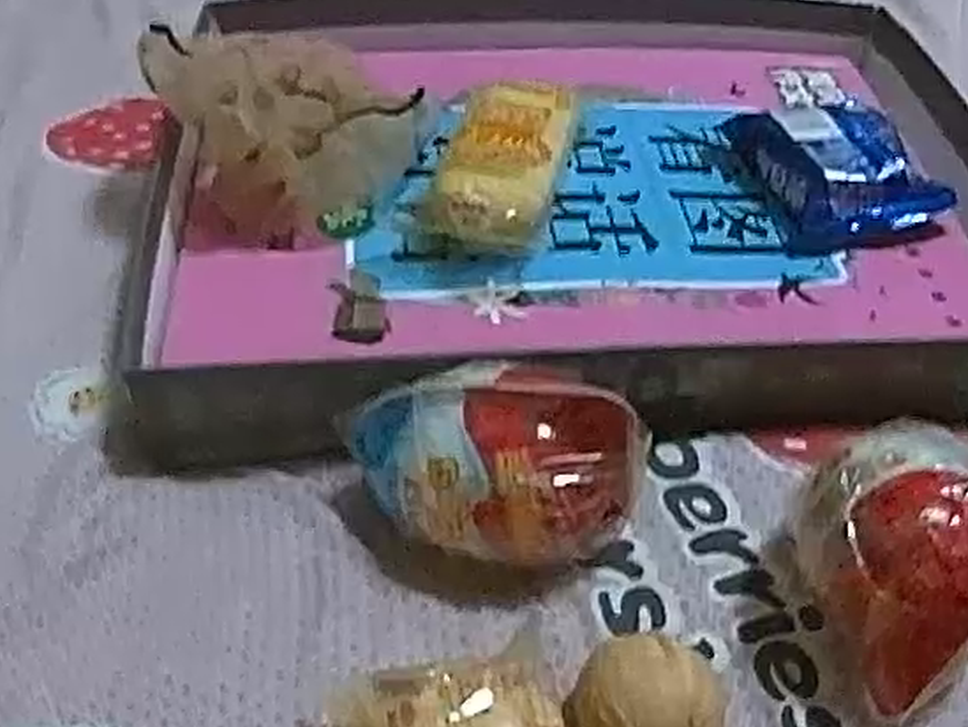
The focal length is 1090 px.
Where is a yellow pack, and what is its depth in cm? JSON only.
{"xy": [496, 163], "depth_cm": 34.5}
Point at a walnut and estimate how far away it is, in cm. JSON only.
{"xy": [646, 704], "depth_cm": 22.6}
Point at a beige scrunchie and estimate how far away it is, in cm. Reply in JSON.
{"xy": [275, 119], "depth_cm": 34.3}
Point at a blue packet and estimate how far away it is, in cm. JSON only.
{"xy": [831, 172], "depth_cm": 35.8}
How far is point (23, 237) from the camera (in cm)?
36.5
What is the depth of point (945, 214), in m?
0.39
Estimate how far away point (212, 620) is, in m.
0.26
